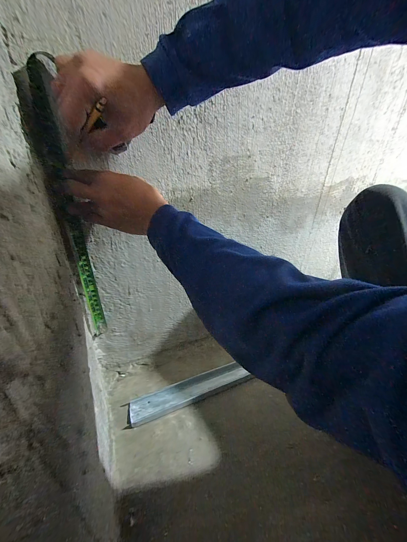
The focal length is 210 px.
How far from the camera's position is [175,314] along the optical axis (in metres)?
0.516

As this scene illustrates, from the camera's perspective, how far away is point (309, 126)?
18.01 inches

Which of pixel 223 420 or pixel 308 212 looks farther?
pixel 308 212

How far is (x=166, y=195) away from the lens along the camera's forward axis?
1.282ft

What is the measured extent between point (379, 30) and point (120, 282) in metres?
0.477

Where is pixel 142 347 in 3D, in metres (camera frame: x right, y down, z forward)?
(-0.147, 0.185, 0.515)

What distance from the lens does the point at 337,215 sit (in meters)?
0.612

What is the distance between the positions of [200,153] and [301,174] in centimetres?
26.3

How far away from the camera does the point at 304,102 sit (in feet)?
1.416

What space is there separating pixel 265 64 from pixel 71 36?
242 millimetres

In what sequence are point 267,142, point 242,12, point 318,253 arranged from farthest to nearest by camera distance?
point 318,253, point 267,142, point 242,12

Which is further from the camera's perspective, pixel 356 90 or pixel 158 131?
pixel 356 90

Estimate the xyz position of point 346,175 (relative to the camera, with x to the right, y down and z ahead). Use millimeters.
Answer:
(378, -252, 567)

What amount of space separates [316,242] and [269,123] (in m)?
0.357

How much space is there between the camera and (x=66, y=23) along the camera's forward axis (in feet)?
0.857

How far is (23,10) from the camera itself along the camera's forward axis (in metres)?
0.244

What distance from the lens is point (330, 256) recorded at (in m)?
0.686

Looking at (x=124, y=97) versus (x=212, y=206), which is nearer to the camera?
(x=124, y=97)

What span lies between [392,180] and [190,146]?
668 millimetres

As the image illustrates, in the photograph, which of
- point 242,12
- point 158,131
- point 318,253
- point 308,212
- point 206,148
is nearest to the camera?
point 242,12

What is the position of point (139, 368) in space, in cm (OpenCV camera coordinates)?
(-15.8, 24.2, 52.9)

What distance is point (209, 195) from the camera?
42.6cm

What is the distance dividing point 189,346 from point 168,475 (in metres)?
0.264
